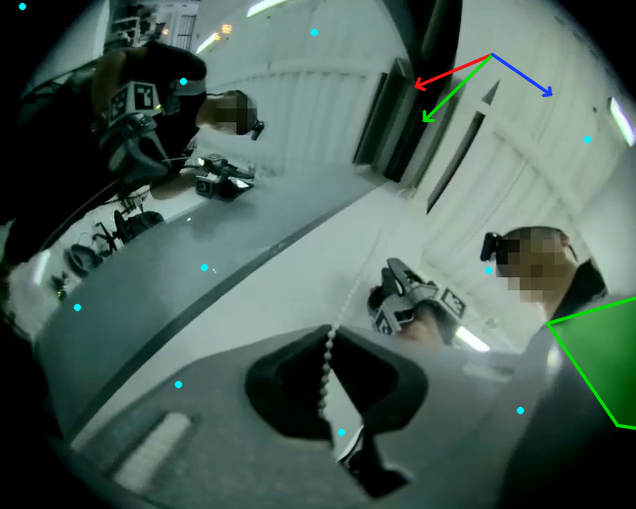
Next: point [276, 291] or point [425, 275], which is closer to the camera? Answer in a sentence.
Point [276, 291] and point [425, 275] differ in depth, and the closer of them is point [276, 291].
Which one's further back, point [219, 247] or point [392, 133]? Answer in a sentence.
Out of point [219, 247] and point [392, 133], the one further from the camera is point [392, 133].
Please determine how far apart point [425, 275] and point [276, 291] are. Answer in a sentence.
Measured in 3D, the distance from point [425, 275] to point [276, 291] is 171.6 cm.
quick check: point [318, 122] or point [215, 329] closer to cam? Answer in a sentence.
When point [318, 122] and point [215, 329] are compared by distance to the camera, the closer is point [215, 329].
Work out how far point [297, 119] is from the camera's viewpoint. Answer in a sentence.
The depth of point [297, 119] is 150.4 cm.
